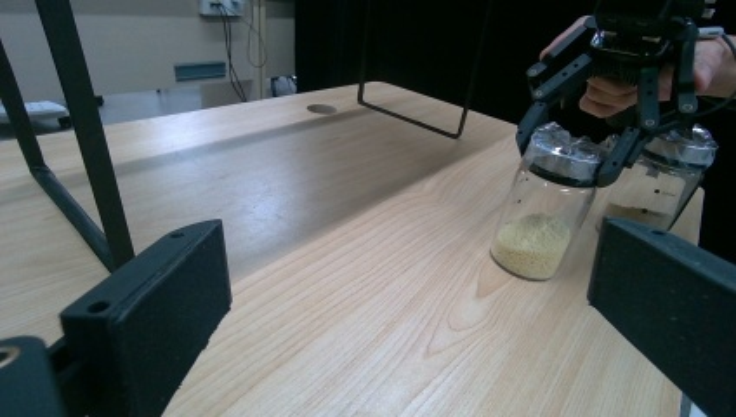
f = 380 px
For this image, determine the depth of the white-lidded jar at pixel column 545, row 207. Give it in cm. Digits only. 32.0
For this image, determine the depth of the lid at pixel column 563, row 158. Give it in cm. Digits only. 29.7
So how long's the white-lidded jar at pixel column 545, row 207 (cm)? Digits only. 13.3
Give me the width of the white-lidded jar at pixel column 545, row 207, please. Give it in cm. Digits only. 6.5
